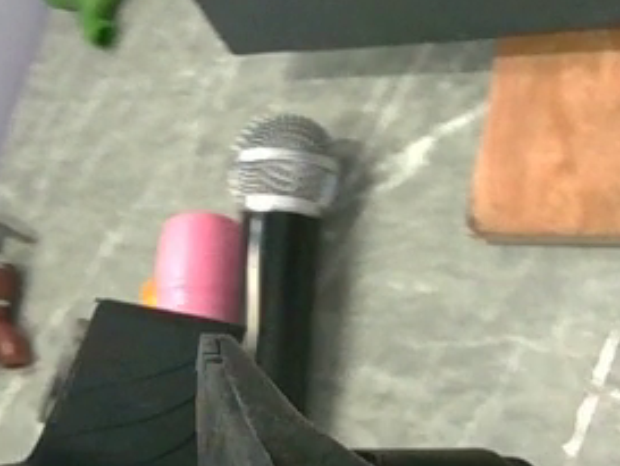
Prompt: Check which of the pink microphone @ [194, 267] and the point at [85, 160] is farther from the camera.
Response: point at [85, 160]

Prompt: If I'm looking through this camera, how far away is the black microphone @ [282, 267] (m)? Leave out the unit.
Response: 0.440

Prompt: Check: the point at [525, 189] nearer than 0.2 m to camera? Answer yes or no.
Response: no

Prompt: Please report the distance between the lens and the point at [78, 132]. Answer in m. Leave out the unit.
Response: 0.652

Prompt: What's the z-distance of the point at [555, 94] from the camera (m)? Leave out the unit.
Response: 0.392

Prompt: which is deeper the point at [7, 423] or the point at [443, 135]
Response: point at [7, 423]

